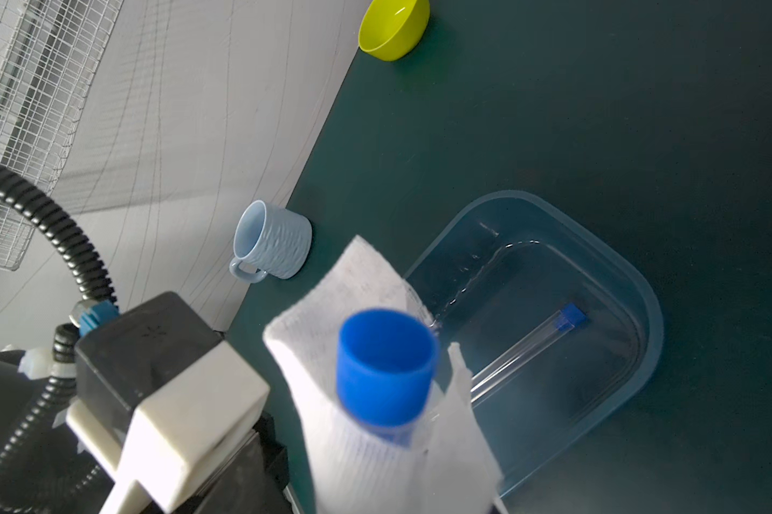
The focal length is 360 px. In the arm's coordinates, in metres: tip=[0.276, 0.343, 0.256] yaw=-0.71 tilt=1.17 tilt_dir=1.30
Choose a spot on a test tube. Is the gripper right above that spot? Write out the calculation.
Test tube: at (570, 318)
Spot straight below the gripper: (595, 481)
Gap right in the picture ≈ 0.017 m (measured in the arm's xy plane; from this camera angle, the point appears left of the landing spot)
Gap up in the picture ≈ 0.100 m
Picture right, in the arm's axes = (cos(yaw), sin(yaw)) = (cos(-0.71), sin(-0.71)) = (0.758, -0.652)
Picture up, in the arm's axes = (-sin(yaw), cos(yaw)) = (0.652, 0.758)
Move = gap right · picture right + gap up · picture up = 0.017 · (0.758, -0.652) + 0.100 · (0.652, 0.758) = (0.078, 0.065) m
New position = tip + move = (0.276, 0.343) + (0.078, 0.065) = (0.354, 0.408) m
Length of the move = √(0.078² + 0.065²) = 0.102 m
Lined up (within 0.02 m)? 0.102 ≥ 0.02, so no
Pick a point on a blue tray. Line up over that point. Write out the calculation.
Blue tray: at (512, 259)
Spot straight below the gripper: (595, 481)
Gap right in the picture ≈ -0.015 m
Gap up in the picture ≈ 0.161 m
Picture right, in the arm's axes = (cos(yaw), sin(yaw)) = (cos(-0.71), sin(-0.71)) = (0.758, -0.652)
Picture up, in the arm's axes = (-sin(yaw), cos(yaw)) = (0.652, 0.758)
Move = gap right · picture right + gap up · picture up = -0.015 · (0.758, -0.652) + 0.161 · (0.652, 0.758) = (0.094, 0.132) m
New position = tip + move = (0.276, 0.343) + (0.094, 0.132) = (0.370, 0.475) m
Length of the move = √(0.094² + 0.132²) = 0.162 m
Already lined up (within 0.02 m)? 0.162 ≥ 0.02, so no
